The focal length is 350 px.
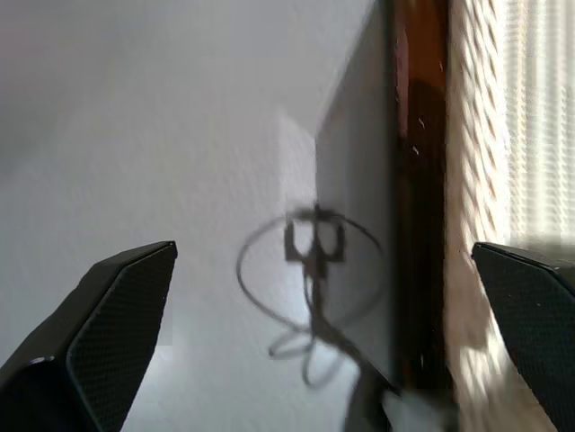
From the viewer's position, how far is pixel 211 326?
0.570 meters

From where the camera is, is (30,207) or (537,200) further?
(30,207)

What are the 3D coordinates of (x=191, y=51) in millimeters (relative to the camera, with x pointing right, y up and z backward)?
(-164, 293, -613)

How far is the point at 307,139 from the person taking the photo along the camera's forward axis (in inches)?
22.53

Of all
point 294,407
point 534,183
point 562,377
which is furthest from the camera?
point 294,407

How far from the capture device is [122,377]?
7.9cm

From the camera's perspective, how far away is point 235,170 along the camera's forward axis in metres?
0.586

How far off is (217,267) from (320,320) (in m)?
0.185

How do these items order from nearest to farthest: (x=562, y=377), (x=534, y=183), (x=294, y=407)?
(x=562, y=377) → (x=534, y=183) → (x=294, y=407)

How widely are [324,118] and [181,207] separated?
0.280m

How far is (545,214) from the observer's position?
0.643ft

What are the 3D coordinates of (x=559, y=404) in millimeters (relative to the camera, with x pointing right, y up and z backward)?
(57, -38, -72)

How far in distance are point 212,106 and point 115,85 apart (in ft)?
0.637

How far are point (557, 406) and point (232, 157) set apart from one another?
55.4 centimetres

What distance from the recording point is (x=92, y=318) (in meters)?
0.068

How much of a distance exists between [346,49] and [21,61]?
61.7cm

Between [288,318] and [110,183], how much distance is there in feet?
1.268

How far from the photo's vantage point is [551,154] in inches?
7.74

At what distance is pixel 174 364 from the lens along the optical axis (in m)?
0.570

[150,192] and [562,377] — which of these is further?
[150,192]

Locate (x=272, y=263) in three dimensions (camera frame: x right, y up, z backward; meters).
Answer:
(-0.020, -0.071, -0.567)

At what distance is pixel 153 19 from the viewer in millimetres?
631

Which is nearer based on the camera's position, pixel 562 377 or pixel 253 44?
pixel 562 377
